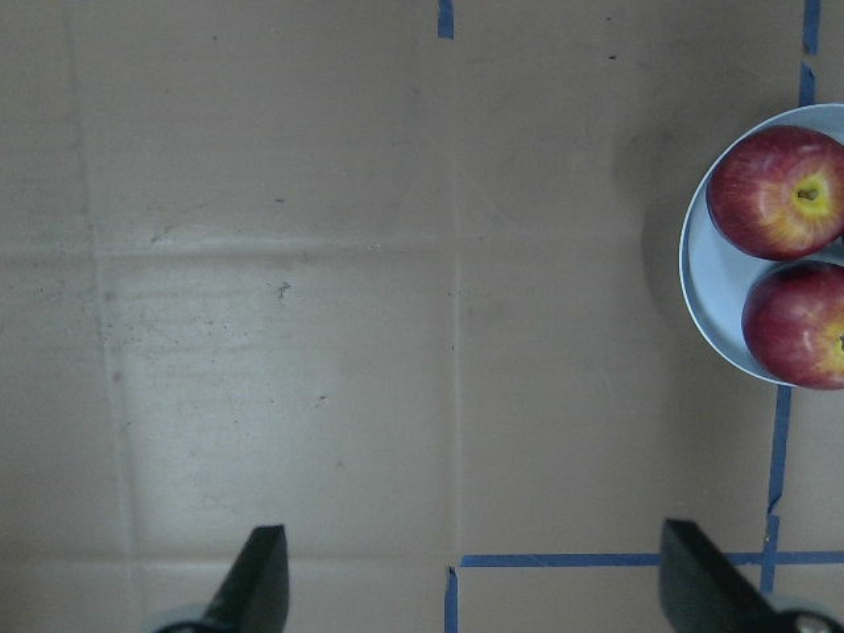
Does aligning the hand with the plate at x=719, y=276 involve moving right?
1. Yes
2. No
1.
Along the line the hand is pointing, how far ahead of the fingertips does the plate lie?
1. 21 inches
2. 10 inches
2.
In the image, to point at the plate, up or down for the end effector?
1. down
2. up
2.
